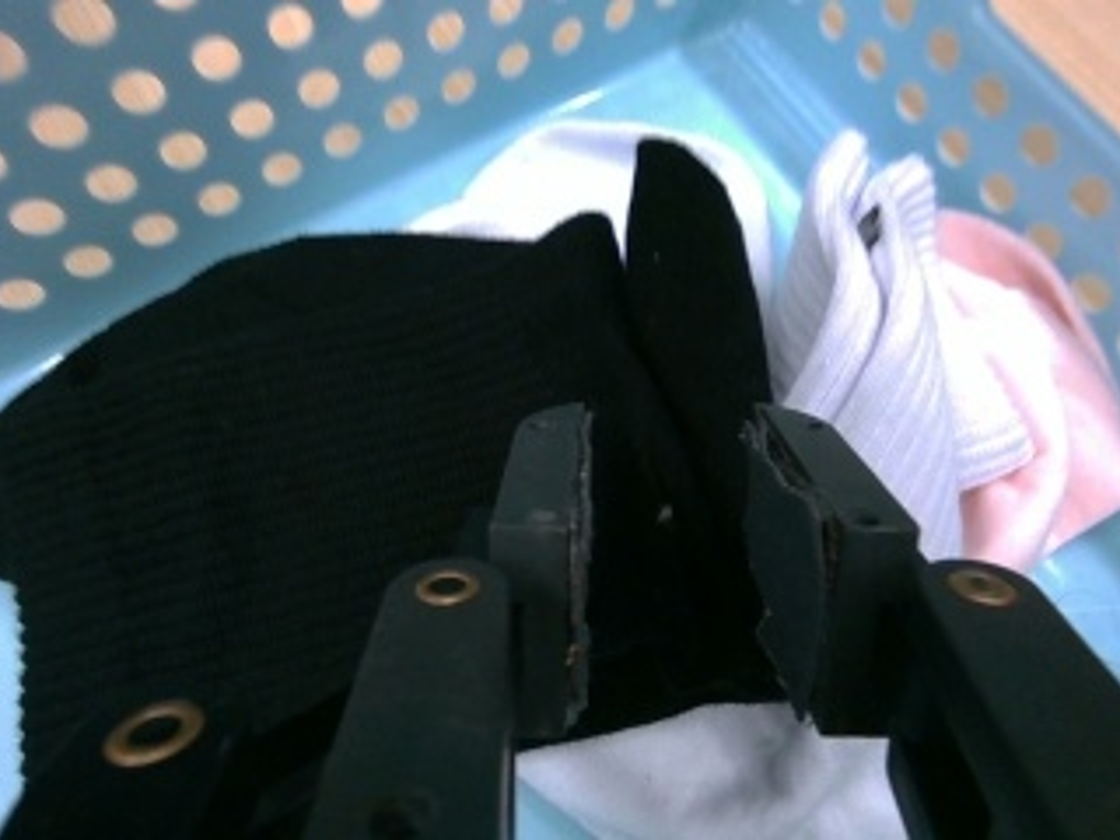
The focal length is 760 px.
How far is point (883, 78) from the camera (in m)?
0.182
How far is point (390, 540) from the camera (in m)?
0.119
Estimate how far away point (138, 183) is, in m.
0.153
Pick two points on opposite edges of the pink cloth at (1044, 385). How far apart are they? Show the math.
True size ≈ 6.3 cm
Edge pixels: (1033, 250), (1057, 543)
Size in pixels = √((1057 − 1033)² + (543 − 250)²) = 294 px
